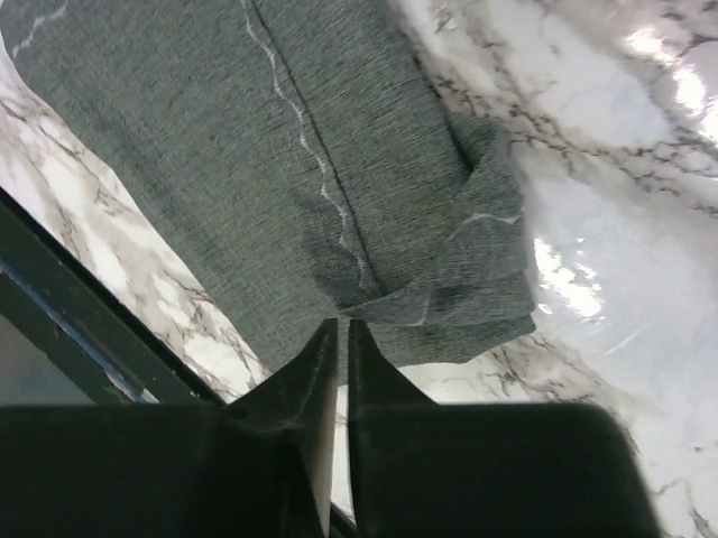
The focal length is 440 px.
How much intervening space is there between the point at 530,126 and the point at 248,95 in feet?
0.38

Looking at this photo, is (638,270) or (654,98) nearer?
(654,98)

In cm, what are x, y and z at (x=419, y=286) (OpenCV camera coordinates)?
(1.8, 0.5, 14.2)

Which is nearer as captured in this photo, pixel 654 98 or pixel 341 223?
pixel 654 98

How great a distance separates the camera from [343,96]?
171 millimetres

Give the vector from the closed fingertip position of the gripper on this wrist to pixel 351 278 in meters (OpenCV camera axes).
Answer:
(0.002, -0.017, 0.038)

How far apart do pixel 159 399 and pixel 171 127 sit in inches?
9.31

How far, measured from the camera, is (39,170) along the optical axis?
284 mm

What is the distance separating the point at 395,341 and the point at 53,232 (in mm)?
265

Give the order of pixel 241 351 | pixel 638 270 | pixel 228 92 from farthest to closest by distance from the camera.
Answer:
pixel 241 351, pixel 228 92, pixel 638 270

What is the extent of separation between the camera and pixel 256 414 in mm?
73

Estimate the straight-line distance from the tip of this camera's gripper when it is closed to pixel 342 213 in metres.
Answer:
0.06

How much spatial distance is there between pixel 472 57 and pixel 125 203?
216mm

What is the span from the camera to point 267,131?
19.3 cm

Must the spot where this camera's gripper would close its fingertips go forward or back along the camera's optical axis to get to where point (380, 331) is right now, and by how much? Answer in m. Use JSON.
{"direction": "forward", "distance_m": 0.049}

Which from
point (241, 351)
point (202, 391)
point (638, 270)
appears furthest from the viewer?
point (202, 391)

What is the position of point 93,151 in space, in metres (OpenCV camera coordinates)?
(-0.146, -0.065, 0.237)

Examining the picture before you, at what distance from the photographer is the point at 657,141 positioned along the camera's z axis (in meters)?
0.15

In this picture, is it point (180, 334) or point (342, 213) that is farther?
point (180, 334)

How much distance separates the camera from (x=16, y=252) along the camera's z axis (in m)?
0.34

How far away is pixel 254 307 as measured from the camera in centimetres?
24.3

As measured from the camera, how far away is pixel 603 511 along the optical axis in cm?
2.9

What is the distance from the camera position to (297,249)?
218 millimetres

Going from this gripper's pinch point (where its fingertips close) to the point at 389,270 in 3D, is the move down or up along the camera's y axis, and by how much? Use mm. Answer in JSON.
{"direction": "up", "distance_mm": 20}

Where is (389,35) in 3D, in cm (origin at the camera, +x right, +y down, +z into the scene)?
(1.0, -8.5, 15.7)

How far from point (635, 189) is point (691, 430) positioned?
11.4cm

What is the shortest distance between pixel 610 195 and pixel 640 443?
0.12m
